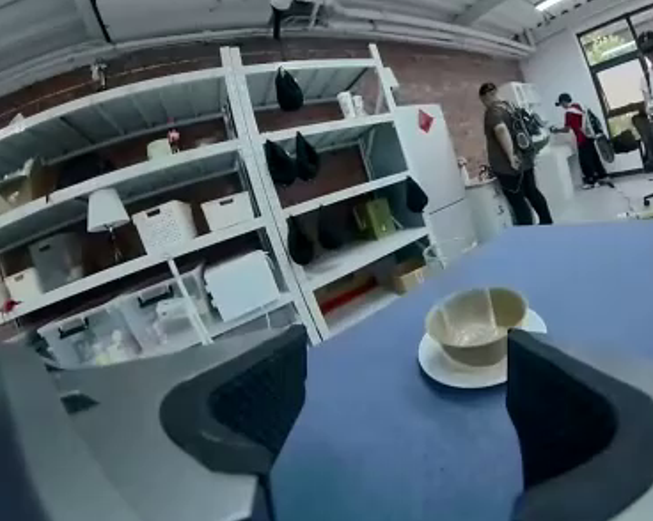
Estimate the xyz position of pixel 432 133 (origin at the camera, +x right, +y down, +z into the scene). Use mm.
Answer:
(785, -965, 1776)

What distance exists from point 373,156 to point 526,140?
1340mm

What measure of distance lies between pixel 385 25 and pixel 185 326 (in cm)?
286.6

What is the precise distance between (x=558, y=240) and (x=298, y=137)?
1.32 metres

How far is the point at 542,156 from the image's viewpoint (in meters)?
2.50

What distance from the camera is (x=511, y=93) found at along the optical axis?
104.12 inches

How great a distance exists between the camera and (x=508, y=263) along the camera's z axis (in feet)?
1.52

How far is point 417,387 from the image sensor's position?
29.9 centimetres

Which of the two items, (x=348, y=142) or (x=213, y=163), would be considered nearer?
(x=213, y=163)

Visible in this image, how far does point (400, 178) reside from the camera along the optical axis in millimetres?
1670

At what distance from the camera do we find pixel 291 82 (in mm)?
1319

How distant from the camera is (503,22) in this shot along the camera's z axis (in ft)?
7.62

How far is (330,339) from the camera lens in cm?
49.4

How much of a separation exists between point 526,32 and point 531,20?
14.78 inches

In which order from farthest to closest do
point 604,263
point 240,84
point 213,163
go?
point 213,163 → point 240,84 → point 604,263

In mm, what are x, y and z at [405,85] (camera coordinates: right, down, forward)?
(764, -1833, 2339)

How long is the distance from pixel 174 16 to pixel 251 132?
1.21 meters

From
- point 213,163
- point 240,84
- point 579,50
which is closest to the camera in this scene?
point 240,84

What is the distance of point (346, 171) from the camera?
7.264 feet

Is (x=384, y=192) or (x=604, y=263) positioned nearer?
(x=604, y=263)

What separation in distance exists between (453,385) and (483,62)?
440.6cm

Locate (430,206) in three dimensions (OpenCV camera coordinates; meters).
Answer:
(0.752, -0.384, 1.828)

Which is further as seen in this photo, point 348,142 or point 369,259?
point 348,142
